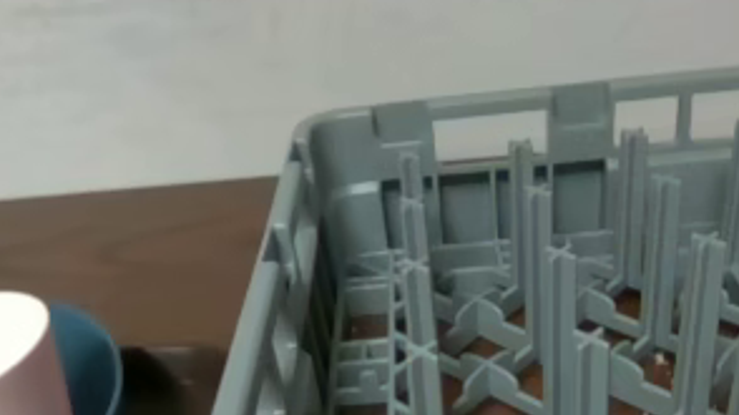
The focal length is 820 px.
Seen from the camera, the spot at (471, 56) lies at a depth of 0.583 meters.
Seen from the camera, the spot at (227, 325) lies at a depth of 0.453 meters.
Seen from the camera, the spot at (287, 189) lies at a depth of 0.364 meters.
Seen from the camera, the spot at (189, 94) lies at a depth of 0.608 meters.
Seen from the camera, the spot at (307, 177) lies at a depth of 0.406 meters.
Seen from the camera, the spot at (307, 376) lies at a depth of 0.318 meters.
